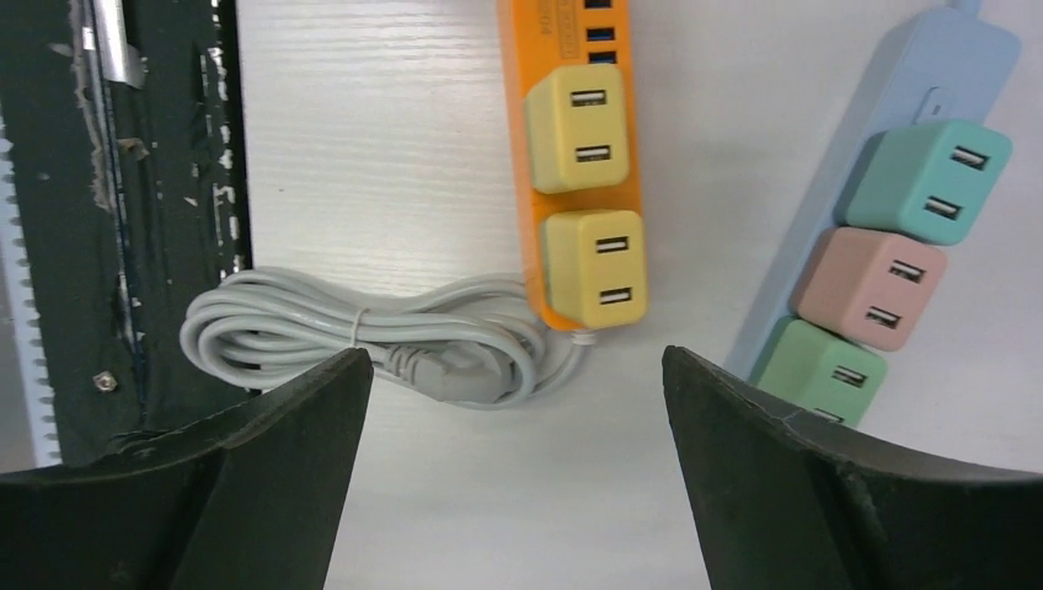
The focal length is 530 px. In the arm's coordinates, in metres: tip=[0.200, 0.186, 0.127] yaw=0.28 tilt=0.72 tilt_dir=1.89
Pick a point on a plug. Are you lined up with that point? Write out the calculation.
Plug: pixel (940, 160)
Spot straight below the gripper: (523, 293)
Gap right in the image ≈ 0.144 m
Gap up in the image ≈ 0.059 m
Image right, in the arm's axes = (cos(yaw), sin(yaw)) = (cos(0.28), sin(0.28)) = (0.961, 0.276)
Image up, in the arm's axes = (-sin(yaw), cos(yaw)) = (-0.276, 0.961)
Move = gap right × image right + gap up × image up = 0.144 × (0.961, 0.276) + 0.059 × (-0.276, 0.961) = (0.122, 0.096) m
Goal = tip + move = (0.200, 0.186) + (0.122, 0.096) = (0.322, 0.282) m
Distance to move = √(0.122² + 0.096²) = 0.155 m
Lined up (within 0.02 m)? 0.155 ≥ 0.02, so no
